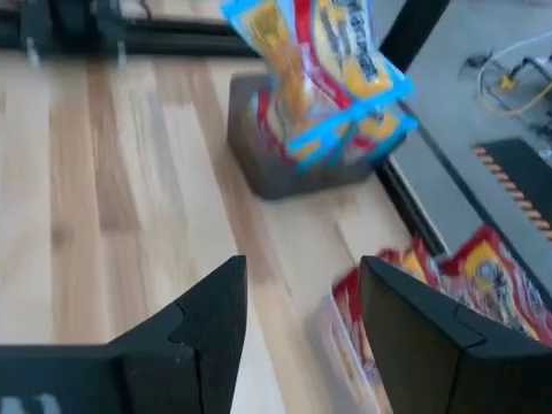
### distance from camera to the spot at <469, 276>? Reply in plain English.
The depth is 36.9 cm.

### Give me the range from the camera to the spot at <217, 176>. Reply in plain English.
It's 45.1 cm away.

### Quick one: depth of the spot at <59, 258>? Reply in plain English.
The spot at <59, 258> sits about 34.1 cm away.

### The spot at <298, 257> is how far from the camera? Reply in plain English.
That's 41.6 cm.

### I want to know how far the spot at <469, 276> is from the spot at <505, 319>. Reply in plain English.
Close to 4.8 cm.

### Say the depth of the spot at <505, 319>. Reply in plain English.
It's 34.4 cm away.

### please estimate depth for the spot at <28, 329>
Reply in plain English.
Approximately 29.9 cm.

